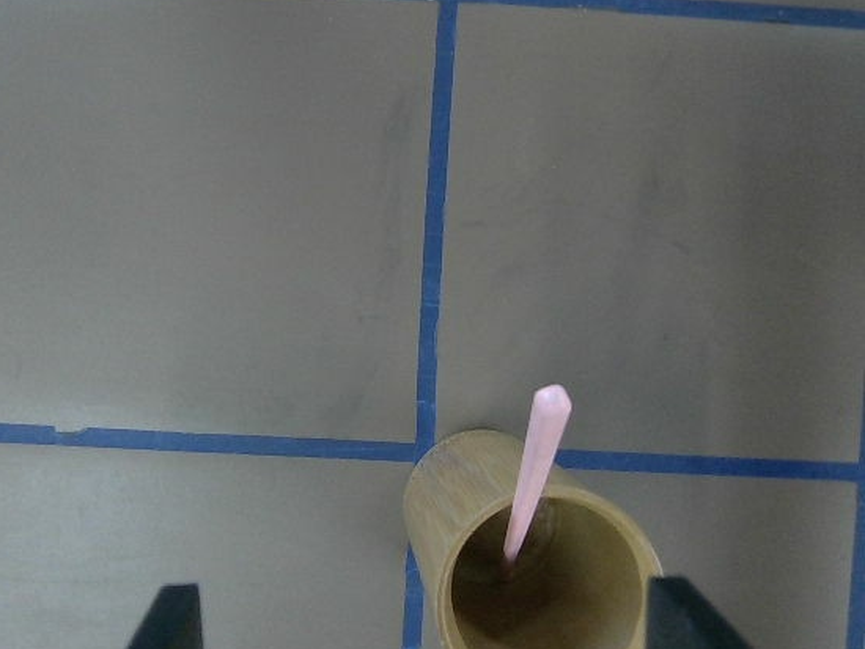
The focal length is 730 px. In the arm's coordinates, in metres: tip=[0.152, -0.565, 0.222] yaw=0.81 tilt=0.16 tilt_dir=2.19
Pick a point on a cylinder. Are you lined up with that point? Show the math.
Cylinder: at (548, 637)
Going straight down, the gripper lands at: (378, 463)
Offset right in the picture: about 0.066 m
Offset up in the picture: about -0.063 m
Picture right, in the arm's axes = (cos(yaw), sin(yaw)) = (cos(0.81), sin(0.81)) = (0.689, 0.724)
Picture up, in the arm's axes = (-sin(yaw), cos(yaw)) = (-0.724, 0.689)
Move = offset right * picture right + offset up * picture up = 0.066 * (0.689, 0.724) + (-0.063) * (-0.724, 0.689) = (0.091, 0.004) m
Target = tip + move = (0.152, -0.565) + (0.091, 0.004) = (0.243, -0.561) m
Distance to move = sqrt(0.091^2 + 0.004^2) = 0.091 m
Lined up (within 0.02 m)? 0.091 >= 0.02, so no
